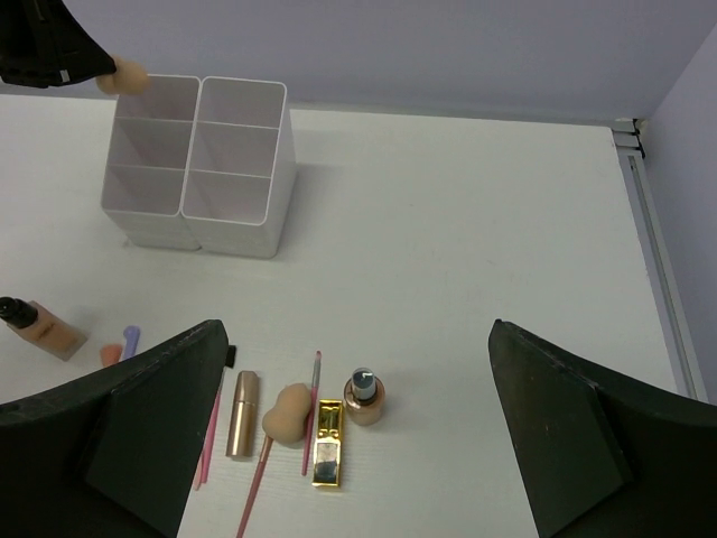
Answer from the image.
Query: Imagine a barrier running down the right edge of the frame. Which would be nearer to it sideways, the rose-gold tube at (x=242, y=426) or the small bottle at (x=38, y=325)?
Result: The rose-gold tube.
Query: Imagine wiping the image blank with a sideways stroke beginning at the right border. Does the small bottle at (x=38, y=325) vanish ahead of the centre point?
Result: No.
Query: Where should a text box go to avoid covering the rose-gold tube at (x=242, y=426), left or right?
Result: Right.
